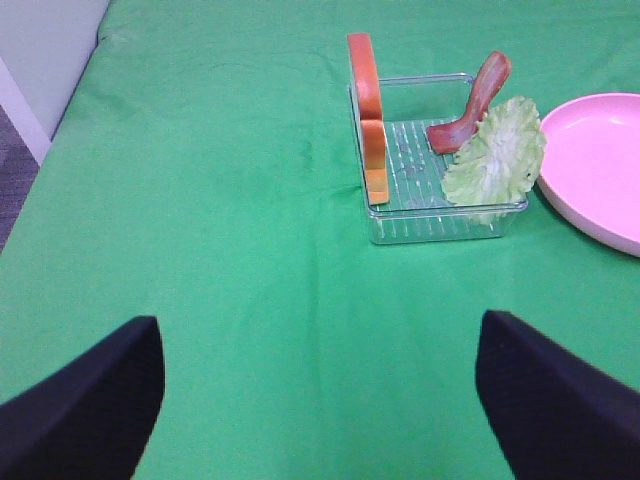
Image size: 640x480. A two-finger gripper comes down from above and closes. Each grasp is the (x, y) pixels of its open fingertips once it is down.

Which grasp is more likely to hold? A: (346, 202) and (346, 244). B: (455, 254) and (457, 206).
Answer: B

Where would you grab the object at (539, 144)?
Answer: [[452, 145], [547, 164]]

